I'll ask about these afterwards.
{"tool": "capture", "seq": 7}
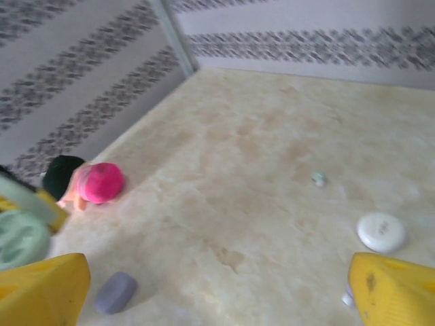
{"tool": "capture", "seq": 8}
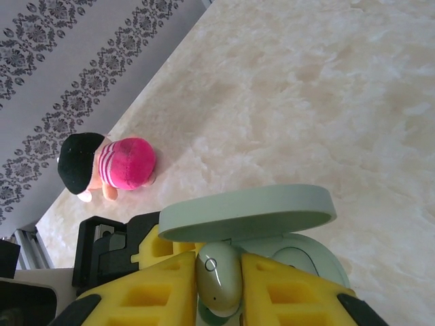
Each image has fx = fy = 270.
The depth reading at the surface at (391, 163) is 11.5 inches.
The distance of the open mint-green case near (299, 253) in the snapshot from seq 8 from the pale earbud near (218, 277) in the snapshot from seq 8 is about 1.3 inches.
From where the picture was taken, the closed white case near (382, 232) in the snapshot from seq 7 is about 12.1 inches away.
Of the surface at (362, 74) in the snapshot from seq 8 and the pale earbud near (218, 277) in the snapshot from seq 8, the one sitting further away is the surface at (362, 74) in the snapshot from seq 8.
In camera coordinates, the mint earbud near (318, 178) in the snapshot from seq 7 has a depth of 15.9 inches.
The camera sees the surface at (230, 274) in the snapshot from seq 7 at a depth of 14.2 inches.
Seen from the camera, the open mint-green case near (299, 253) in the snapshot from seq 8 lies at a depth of 3.8 inches.
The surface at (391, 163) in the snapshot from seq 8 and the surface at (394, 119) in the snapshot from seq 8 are 2.3 inches apart.
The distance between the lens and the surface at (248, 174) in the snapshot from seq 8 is 14.6 inches.
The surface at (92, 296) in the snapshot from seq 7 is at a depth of 16.4 inches.
